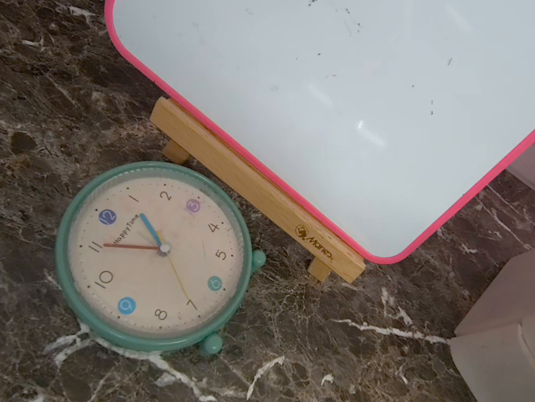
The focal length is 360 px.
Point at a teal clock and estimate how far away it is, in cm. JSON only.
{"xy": [154, 257], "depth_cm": 24.4}
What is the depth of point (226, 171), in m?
0.26
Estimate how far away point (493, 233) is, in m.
0.47
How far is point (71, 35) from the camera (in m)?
0.31
